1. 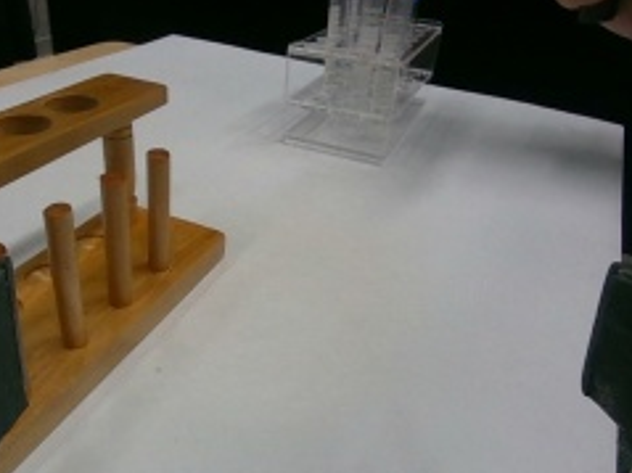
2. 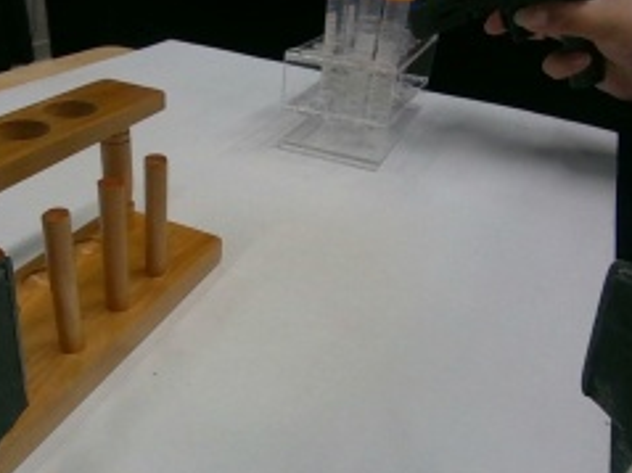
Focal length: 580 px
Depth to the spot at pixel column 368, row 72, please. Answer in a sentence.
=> The camera is separated from the spot at pixel column 368, row 72 by 410 mm.
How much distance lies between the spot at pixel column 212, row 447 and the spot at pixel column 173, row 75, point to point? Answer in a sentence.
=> The 3D distance between the spot at pixel column 212, row 447 and the spot at pixel column 173, row 75 comes to 467 mm.
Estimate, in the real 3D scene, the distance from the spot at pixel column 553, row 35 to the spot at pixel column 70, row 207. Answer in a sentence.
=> From the spot at pixel column 553, row 35 to the spot at pixel column 70, row 207 it is 347 mm.
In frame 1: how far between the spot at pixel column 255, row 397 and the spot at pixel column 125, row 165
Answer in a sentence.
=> The distance separating the spot at pixel column 255, row 397 and the spot at pixel column 125, row 165 is roughly 129 mm.
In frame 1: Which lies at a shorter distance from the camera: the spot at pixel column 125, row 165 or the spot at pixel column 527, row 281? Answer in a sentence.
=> Comparing how far the spot at pixel column 125, row 165 and the spot at pixel column 527, row 281 are from the camera, the nearer is the spot at pixel column 125, row 165.
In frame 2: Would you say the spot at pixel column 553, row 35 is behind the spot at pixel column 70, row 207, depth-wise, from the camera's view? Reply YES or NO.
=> YES
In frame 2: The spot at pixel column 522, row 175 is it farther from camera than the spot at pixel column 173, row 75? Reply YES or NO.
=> NO
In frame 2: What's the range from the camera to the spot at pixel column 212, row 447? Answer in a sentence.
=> Judging by eye, the spot at pixel column 212, row 447 is 198 mm from the camera.
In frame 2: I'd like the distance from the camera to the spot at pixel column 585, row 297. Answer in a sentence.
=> Looking through the camera, the spot at pixel column 585, row 297 is about 316 mm away.
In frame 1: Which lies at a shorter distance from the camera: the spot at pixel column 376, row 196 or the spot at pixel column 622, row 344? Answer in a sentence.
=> Looking at the spot at pixel column 376, row 196 and the spot at pixel column 622, row 344, what sits nearer the lens is the spot at pixel column 622, row 344.
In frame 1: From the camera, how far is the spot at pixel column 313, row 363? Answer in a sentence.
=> The distance from the camera to the spot at pixel column 313, row 363 is 239 mm.
